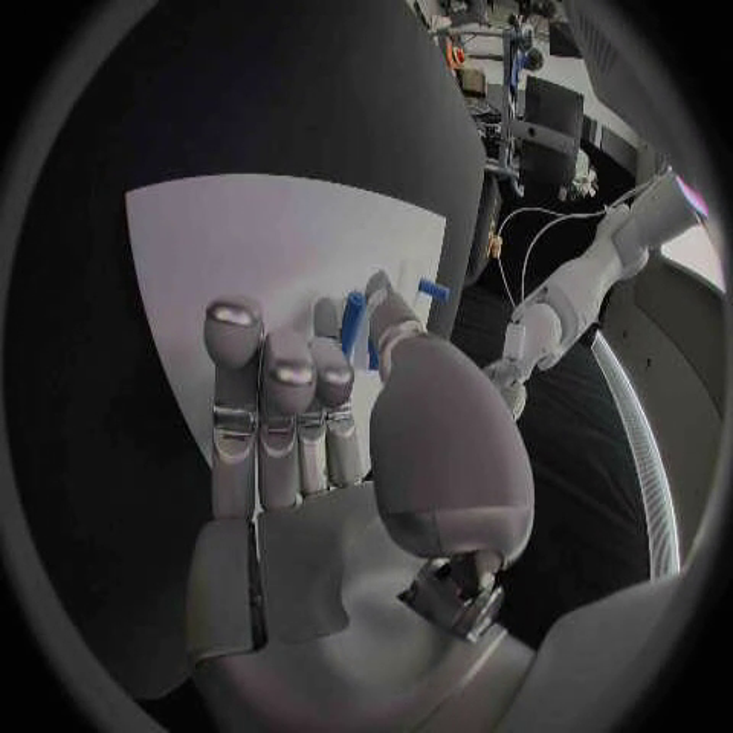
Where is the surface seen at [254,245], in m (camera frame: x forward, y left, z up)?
(0.094, 0.057, 0.052)

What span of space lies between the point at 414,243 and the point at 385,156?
99 millimetres

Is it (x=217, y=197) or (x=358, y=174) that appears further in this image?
(x=358, y=174)

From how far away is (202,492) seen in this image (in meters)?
0.113

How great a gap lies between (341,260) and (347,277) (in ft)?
0.046

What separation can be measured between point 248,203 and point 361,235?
0.095 m

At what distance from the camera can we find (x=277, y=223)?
0.100 m

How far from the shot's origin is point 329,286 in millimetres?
149

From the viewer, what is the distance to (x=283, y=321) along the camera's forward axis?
5.02 inches

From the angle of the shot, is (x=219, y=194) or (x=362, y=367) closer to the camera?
(x=219, y=194)

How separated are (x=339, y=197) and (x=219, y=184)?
0.083 m

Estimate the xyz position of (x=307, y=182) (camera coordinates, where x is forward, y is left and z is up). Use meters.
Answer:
(0.104, 0.032, 0.089)

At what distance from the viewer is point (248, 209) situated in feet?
0.276

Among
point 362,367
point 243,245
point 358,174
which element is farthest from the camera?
point 362,367

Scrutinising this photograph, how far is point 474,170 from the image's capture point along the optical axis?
36.4cm

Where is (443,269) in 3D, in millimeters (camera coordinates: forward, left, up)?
(389, -172, 159)

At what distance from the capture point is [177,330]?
0.247 ft

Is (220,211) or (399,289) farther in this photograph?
(399,289)

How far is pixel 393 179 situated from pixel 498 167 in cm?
120.3

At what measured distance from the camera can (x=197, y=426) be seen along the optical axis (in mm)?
97

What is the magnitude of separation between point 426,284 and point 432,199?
103 millimetres

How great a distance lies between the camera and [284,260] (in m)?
0.113

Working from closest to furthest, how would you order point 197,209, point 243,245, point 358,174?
point 197,209 < point 243,245 < point 358,174
